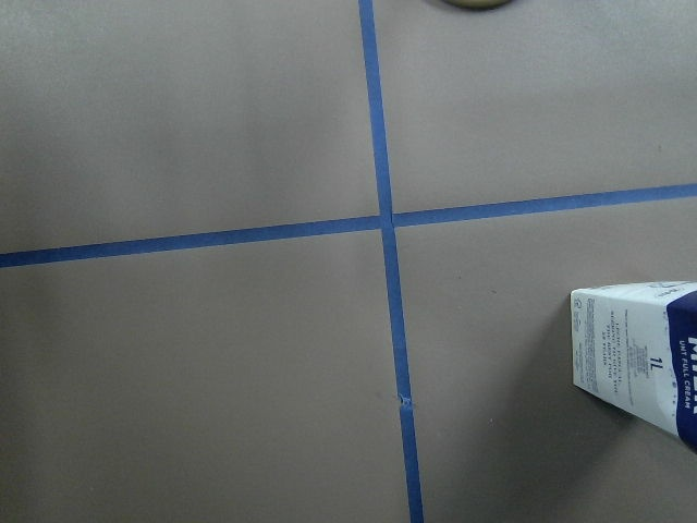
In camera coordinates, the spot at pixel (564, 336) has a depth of 37 cm.
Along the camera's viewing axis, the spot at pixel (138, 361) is 37 cm out.
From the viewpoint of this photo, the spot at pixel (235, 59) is 36 cm away.
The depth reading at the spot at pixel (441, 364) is 37 cm.
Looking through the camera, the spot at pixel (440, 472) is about 37 cm away.
